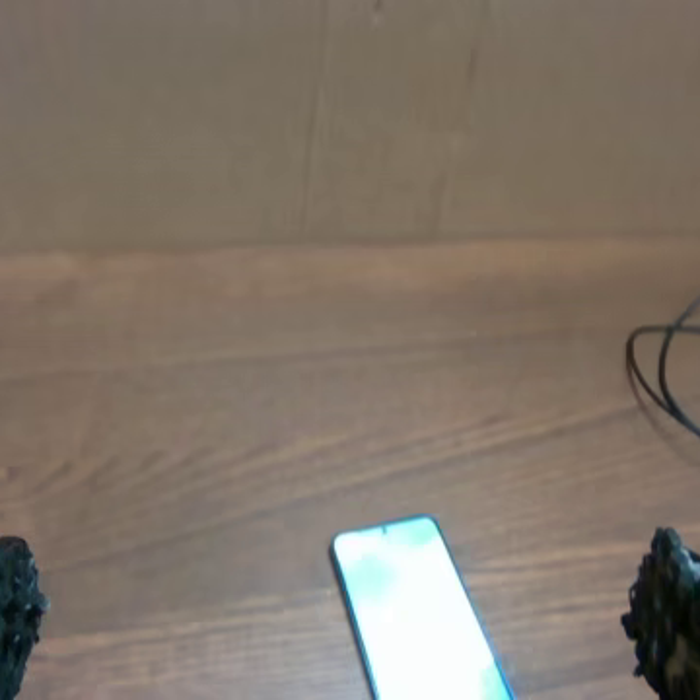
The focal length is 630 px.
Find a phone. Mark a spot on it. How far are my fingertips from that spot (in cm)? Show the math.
Where the fingertips would meet: at (341, 574), depth ≈ 9.5 cm
Phone: at (426, 650), depth ≈ 36.6 cm
Forward = object depth - fingertip depth = 36.6 - 9.5 = 27.1 cm
Right of the fingertips ≈ 4.7 cm
Down from the fingertips ≈ 14.1 cm
Straight-line distance = √(forward² + right² + down²) = √(27.1² + 4.7² + 14.1²) = 30.9 cm
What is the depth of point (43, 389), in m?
0.483
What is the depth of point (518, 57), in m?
0.588
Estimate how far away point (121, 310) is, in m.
0.560
